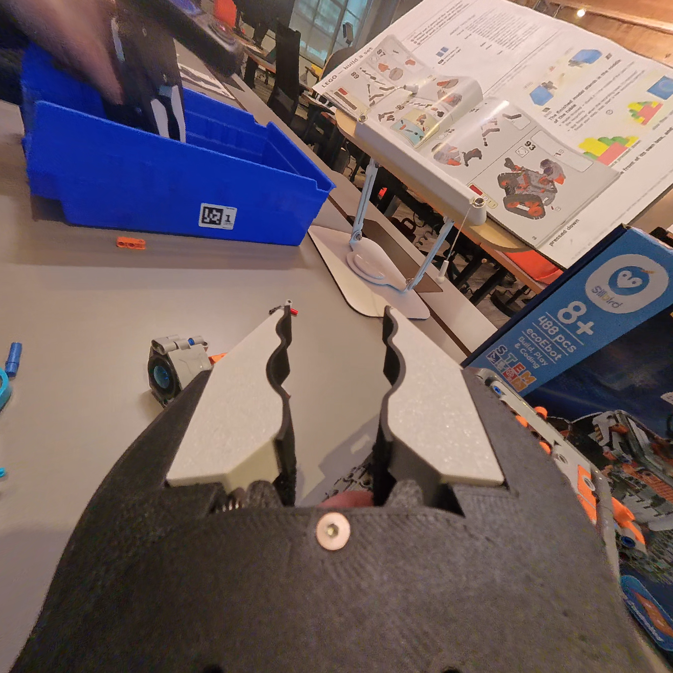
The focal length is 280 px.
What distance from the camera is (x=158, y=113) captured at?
1.023 feet

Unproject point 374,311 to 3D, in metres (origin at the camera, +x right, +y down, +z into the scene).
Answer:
(0.054, -0.036, 0.400)

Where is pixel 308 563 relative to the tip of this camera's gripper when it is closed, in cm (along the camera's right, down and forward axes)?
(-0.5, 5.1, -10.7)

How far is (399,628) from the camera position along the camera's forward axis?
1.55 inches

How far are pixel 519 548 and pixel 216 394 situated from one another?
0.254ft

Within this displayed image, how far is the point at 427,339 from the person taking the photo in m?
0.11

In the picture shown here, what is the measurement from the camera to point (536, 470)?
64 mm

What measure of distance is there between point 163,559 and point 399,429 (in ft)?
0.17

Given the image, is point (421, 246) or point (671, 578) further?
point (421, 246)

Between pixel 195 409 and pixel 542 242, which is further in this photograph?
pixel 542 242

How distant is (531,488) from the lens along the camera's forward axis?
0.06m

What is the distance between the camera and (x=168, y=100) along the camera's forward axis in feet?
1.07

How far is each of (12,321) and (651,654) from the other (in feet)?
1.82

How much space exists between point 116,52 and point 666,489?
1.973 ft

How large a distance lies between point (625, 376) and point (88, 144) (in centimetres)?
46.6

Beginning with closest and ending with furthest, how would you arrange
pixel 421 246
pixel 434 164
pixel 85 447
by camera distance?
1. pixel 85 447
2. pixel 434 164
3. pixel 421 246

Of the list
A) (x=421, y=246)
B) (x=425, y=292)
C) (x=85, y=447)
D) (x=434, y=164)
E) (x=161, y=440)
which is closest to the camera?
(x=161, y=440)

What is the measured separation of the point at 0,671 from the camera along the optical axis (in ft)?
0.36

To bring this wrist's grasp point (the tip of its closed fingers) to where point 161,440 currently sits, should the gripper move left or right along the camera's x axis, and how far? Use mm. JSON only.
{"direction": "left", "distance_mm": 43}

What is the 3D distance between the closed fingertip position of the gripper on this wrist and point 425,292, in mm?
418

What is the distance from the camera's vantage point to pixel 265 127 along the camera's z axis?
0.47 meters

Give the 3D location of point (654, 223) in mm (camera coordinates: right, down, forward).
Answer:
(4704, -1677, 4176)

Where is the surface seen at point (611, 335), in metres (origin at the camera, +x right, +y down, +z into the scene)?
(0.227, -0.001, 0.233)

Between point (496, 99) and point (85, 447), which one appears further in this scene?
point (496, 99)

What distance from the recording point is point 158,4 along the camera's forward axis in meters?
0.24

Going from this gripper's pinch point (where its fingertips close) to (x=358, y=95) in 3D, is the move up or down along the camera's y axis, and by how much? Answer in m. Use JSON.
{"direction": "up", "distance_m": 0.325}

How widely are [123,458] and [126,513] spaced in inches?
0.56
